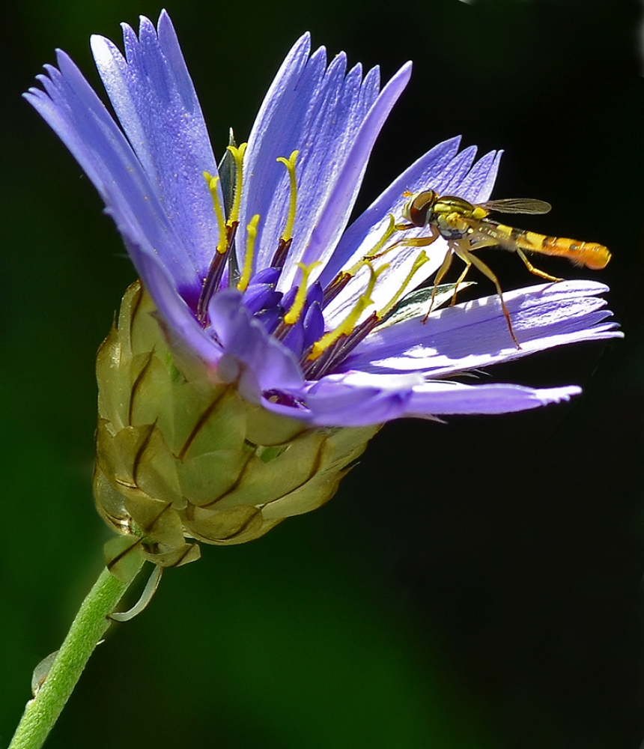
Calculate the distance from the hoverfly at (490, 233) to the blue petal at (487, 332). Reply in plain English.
Around 0.6 cm, point to point.
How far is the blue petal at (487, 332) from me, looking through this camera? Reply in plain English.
It's 6.3 cm away.
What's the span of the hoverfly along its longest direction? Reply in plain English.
It measures roughly 1.0 cm.
